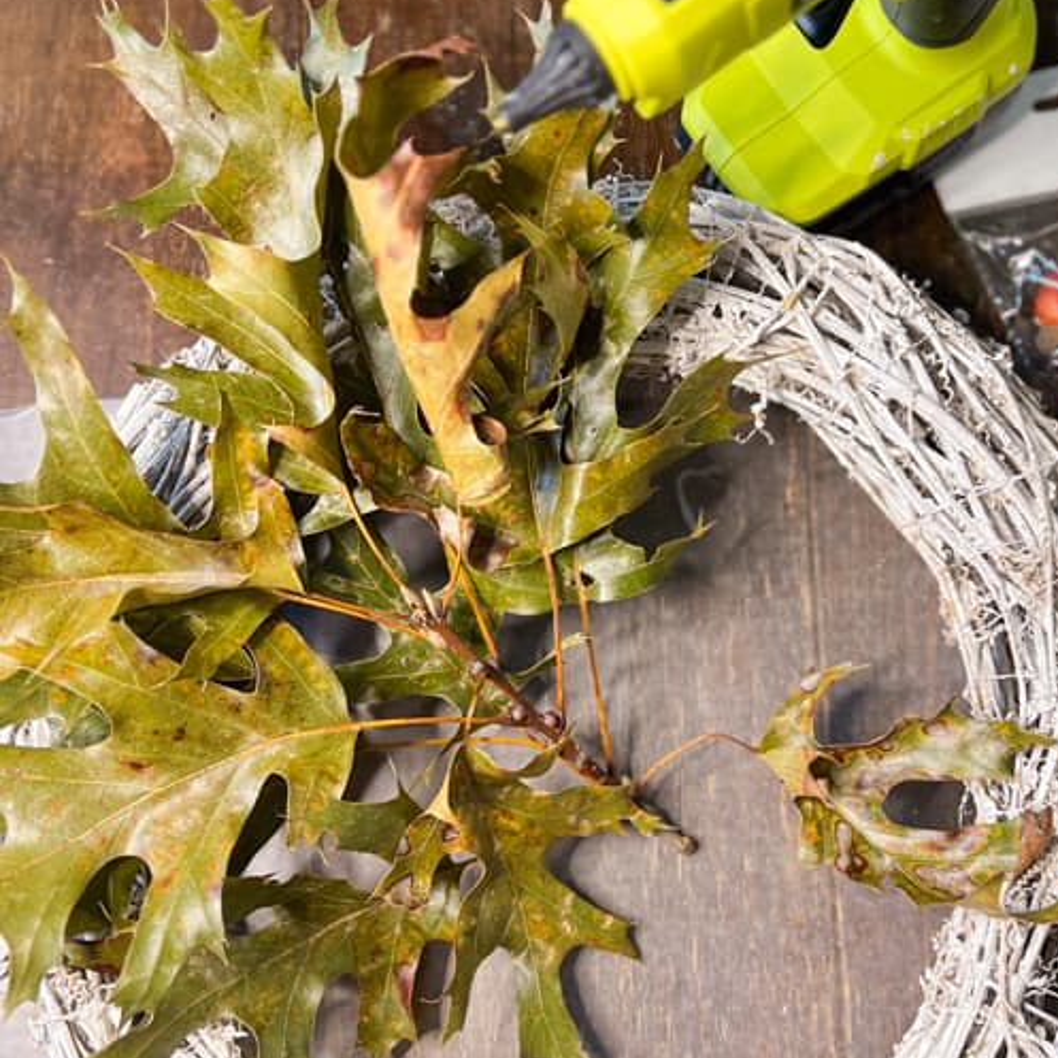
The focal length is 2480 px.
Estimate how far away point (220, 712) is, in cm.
73.4
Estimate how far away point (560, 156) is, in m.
0.746
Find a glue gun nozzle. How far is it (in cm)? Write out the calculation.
Position in the image: (556, 81)
Edges: (497, 128), (594, 52)
Apparent size = √((594 − 497)² + (128 − 52)²) = 123 px
Actual size ≈ 3.3 cm
Depth = focal length × actual size / apparent size = 2480 × 3.3 / 123 = 66.5 cm
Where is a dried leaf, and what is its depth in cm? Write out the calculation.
Position in the image: (399, 258)
Edges: (386, 67), (475, 501)
Apparent size = √((475 − 386)² + (501 − 67)²) = 443 px
Actual size ≈ 12.4 cm
Depth = focal length × actual size / apparent size = 2480 × 12.4 / 443 = 69.4 cm
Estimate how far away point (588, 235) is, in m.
0.764
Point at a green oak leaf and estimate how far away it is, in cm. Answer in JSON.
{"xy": [918, 852], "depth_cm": 74.4}
